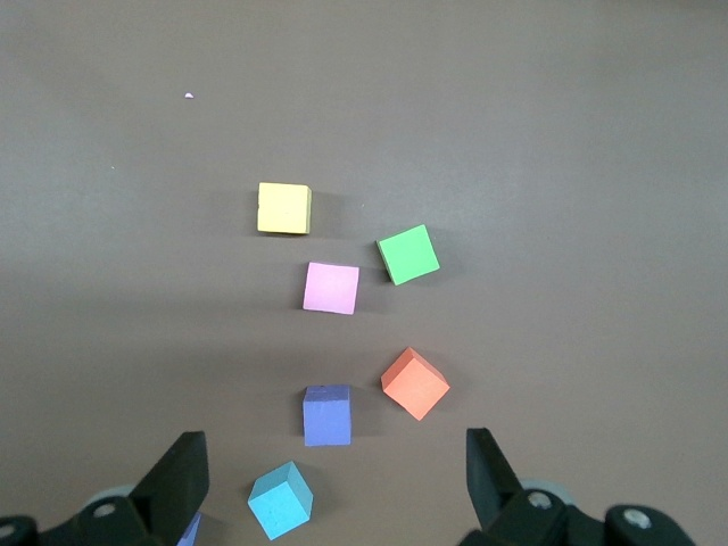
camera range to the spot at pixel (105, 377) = 0.606 meters
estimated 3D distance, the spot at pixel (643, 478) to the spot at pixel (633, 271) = 0.302 meters
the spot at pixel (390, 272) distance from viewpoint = 0.547 meters
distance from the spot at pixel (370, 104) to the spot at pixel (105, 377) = 0.523 meters
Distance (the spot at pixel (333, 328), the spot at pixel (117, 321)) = 0.297 meters
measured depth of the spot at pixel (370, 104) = 0.588 meters
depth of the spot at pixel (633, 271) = 0.609 meters
